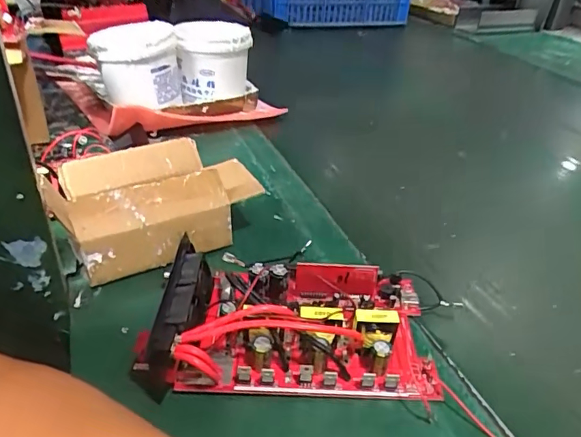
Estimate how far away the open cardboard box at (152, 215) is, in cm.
50.0
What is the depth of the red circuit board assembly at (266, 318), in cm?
39.2
